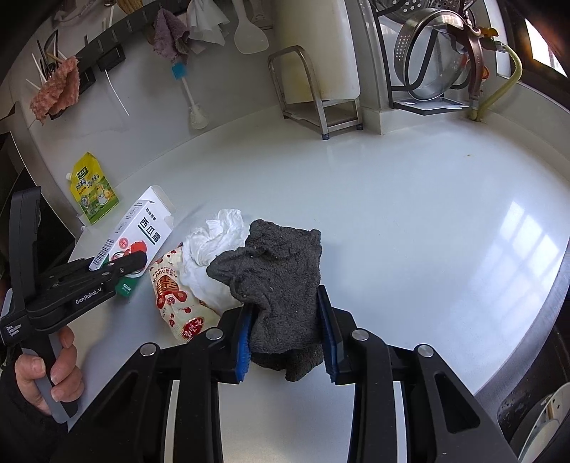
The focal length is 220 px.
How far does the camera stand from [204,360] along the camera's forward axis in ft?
0.20

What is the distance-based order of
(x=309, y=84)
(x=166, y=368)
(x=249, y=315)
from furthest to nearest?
(x=309, y=84) → (x=249, y=315) → (x=166, y=368)

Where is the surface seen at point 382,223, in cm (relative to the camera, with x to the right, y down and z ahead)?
(8.5, -1.7, 18.2)

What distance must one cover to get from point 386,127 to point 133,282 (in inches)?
16.33

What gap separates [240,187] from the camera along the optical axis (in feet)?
0.94

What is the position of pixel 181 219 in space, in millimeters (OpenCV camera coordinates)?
(-144, -32, 277)

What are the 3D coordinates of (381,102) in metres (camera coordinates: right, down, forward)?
(0.151, -0.225, 0.274)

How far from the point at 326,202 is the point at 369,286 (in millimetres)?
105

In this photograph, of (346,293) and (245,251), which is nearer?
(245,251)

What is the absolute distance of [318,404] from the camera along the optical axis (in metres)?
0.10

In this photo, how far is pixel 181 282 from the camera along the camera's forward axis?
151 millimetres

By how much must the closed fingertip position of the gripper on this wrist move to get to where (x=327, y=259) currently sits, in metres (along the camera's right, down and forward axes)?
(0.032, -0.024, 0.043)

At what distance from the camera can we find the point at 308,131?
1.225 ft

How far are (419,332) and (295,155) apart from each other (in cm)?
28.3

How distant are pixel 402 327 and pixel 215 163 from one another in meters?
0.40

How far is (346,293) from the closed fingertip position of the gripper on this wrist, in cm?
4.5

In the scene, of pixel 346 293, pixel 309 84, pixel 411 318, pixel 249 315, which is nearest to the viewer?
pixel 249 315

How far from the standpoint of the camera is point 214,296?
143 millimetres

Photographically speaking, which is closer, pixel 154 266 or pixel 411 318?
pixel 411 318

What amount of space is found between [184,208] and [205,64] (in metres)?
0.35

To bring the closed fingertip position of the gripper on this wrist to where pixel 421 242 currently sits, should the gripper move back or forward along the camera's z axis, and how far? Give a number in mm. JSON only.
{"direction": "forward", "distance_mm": 28}

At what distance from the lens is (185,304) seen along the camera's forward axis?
137 millimetres

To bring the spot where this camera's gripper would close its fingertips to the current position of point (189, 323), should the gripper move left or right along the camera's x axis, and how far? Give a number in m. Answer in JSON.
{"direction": "left", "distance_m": 0.065}

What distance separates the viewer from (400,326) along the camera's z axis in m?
0.12

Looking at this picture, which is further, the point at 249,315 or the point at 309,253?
the point at 309,253

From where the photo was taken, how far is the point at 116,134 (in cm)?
36.6

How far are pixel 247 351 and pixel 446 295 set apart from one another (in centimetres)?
13.6
